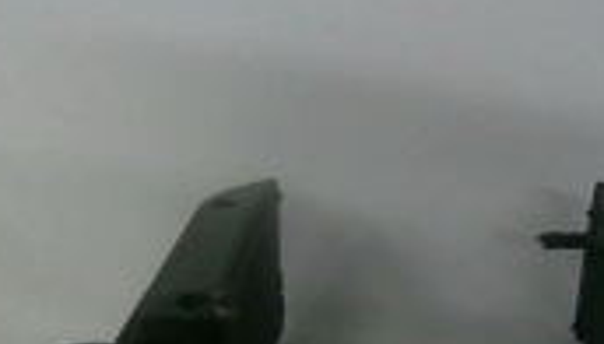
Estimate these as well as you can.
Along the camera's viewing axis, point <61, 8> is 0.148 m out.
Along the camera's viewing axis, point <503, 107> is 0.130 m out.
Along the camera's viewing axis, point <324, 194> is 0.126 m out.
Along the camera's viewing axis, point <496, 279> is 0.117 m out.
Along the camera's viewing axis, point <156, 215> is 0.127 m out.
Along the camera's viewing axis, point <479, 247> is 0.119 m out.
